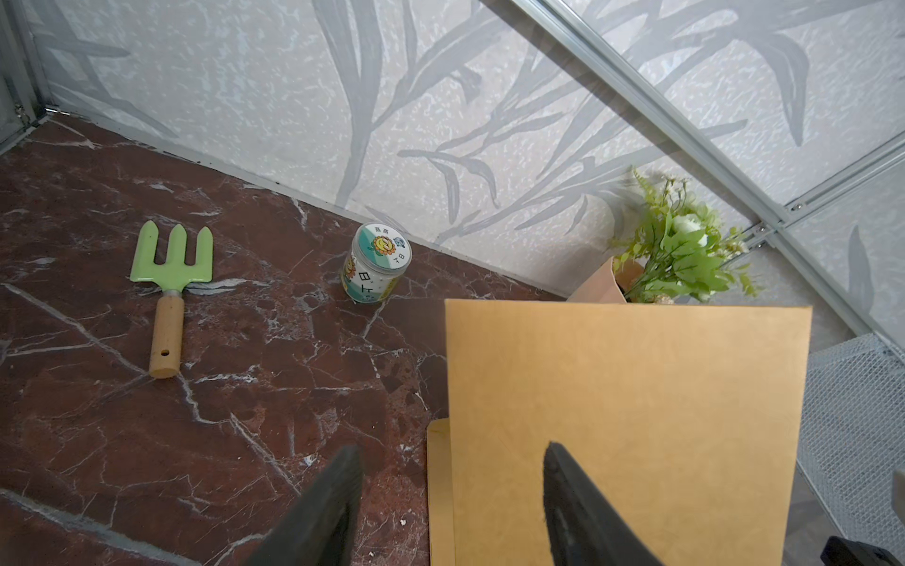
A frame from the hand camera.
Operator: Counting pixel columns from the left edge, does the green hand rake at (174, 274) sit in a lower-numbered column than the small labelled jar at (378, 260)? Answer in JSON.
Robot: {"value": "yes"}
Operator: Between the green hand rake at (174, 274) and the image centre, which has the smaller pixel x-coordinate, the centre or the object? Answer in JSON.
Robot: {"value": "the object"}
